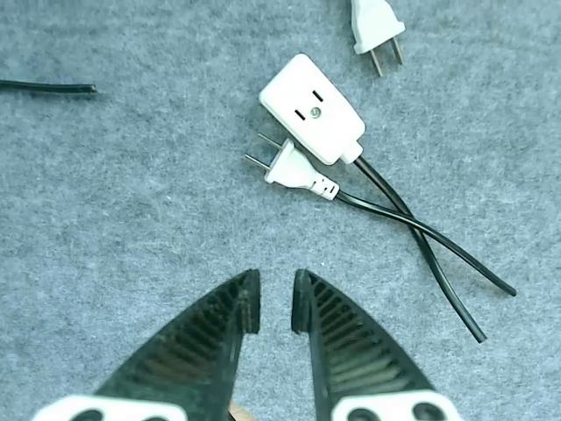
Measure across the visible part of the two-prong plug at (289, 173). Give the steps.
Physical size: about 1.9 cm
Edge pixels: (280, 183), (305, 156)
Size in pixels = sqrt((305 - 280)^2 + (183 - 156)^2) = 37 px
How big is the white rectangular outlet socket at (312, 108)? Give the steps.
Physical size: about 5.6 cm
Edge pixels: (277, 73), (359, 154)
Size in pixels = sqrt((359 - 277)^2 + (154 - 73)^2) = 115 px
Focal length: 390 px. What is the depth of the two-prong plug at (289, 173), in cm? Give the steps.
Depth = focal length * physical size / size in pixels = 390 * 1.9 / 37 = 20.0 cm
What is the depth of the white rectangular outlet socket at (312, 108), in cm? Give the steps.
Depth = focal length * physical size / size in pixels = 390 * 5.6 / 115 = 19.0 cm
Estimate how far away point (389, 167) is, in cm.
21.9
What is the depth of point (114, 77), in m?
0.196
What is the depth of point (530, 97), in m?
0.215
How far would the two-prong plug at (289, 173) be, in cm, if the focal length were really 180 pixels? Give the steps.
Depth = focal length * physical size / size in pixels = 180 * 1.9 / 37 = 9.2 cm
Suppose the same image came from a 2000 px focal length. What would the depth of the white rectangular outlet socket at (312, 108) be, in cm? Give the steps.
Depth = focal length * physical size / size in pixels = 2000 * 5.6 / 115 = 97.4 cm
